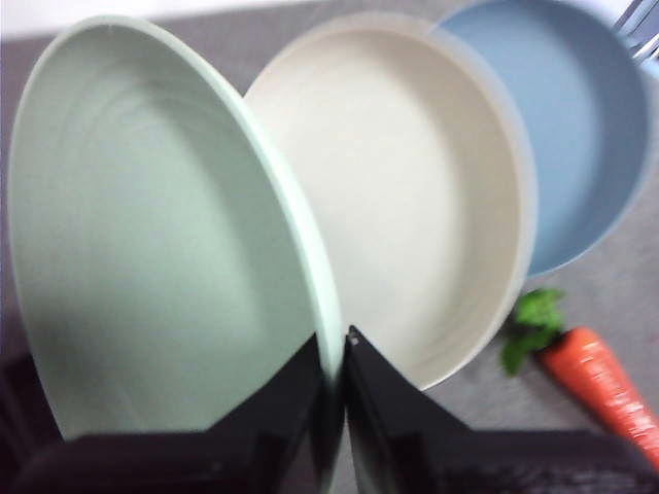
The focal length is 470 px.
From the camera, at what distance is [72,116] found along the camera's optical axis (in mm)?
182

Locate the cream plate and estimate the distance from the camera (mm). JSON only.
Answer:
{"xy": [412, 196], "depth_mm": 261}

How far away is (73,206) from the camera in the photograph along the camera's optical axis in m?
0.20

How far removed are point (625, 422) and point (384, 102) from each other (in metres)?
0.28

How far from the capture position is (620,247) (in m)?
0.48

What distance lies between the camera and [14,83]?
0.40 metres

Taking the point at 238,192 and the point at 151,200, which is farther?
the point at 151,200

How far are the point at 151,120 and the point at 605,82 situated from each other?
29.0 centimetres

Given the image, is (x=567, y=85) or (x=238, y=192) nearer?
(x=238, y=192)

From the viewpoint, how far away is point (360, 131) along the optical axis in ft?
0.89

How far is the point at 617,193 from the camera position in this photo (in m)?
0.30

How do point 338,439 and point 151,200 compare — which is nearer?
point 338,439

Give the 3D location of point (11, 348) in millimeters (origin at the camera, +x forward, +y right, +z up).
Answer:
(271, -188, -58)

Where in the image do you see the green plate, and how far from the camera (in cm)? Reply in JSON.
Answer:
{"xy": [155, 236], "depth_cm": 18.2}

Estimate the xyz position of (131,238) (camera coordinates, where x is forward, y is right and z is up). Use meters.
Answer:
(0.191, -0.084, 0.004)

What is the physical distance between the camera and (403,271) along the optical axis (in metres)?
0.27

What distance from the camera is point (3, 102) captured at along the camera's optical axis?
38.6 centimetres

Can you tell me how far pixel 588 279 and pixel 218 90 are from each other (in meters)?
0.42
